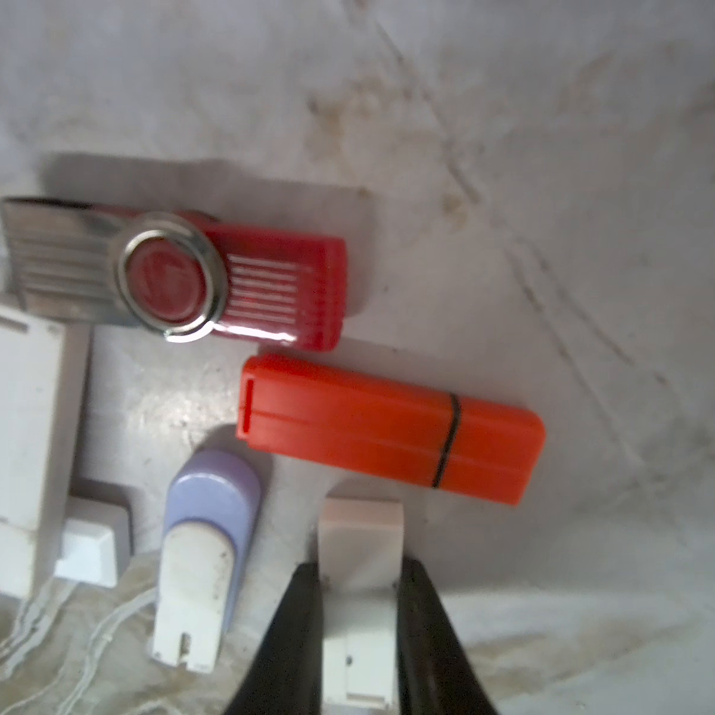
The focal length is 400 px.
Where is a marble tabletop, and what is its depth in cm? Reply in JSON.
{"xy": [664, 309], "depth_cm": 6.9}
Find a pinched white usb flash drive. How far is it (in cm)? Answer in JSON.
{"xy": [359, 536], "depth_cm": 8.4}
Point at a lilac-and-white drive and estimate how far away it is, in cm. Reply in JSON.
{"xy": [205, 546], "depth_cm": 8.3}
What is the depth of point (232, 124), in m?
0.06
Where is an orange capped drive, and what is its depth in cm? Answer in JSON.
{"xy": [389, 427], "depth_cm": 7.2}
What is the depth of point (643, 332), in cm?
7.1
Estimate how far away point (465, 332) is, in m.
0.07
